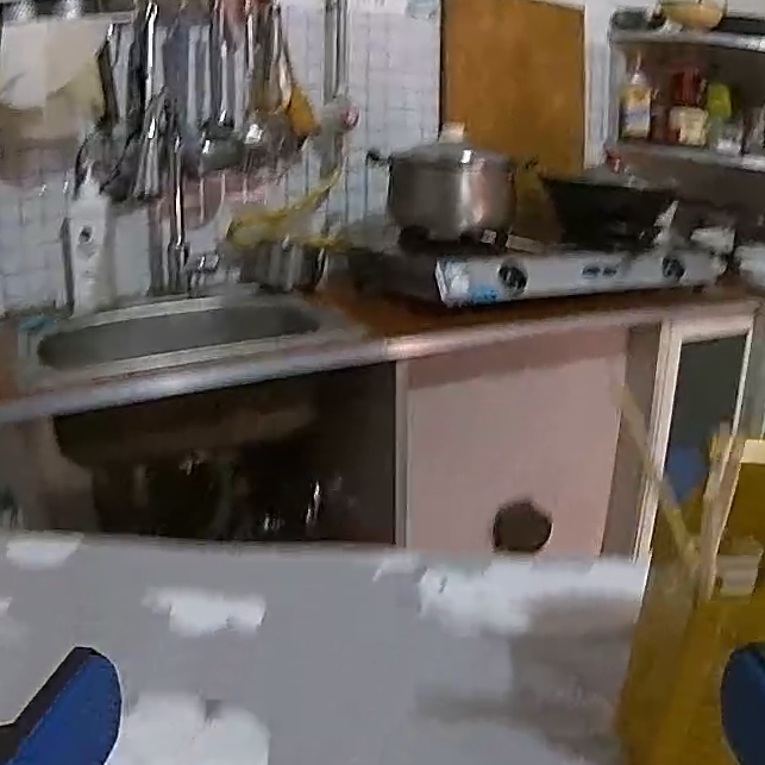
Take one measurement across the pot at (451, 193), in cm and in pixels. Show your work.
Real span ≈ 23.7 cm
Opposite edges: (388, 200), (514, 180)
Span in the image = √((514 − 388)² + (200 − 180)²) = 128 px
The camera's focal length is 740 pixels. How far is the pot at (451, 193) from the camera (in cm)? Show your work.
Distance from the camera = focal length × real span ÷ span in the image = 740 × 23.7 ÷ 128 = 137.0 cm
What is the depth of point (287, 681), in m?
0.407
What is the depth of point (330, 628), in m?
0.453
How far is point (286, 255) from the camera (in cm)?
142.5
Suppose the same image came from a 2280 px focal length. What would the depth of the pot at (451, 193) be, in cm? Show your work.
Distance from the camera = focal length × real span ÷ span in the image = 2280 × 23.7 ÷ 128 = 422.2 cm
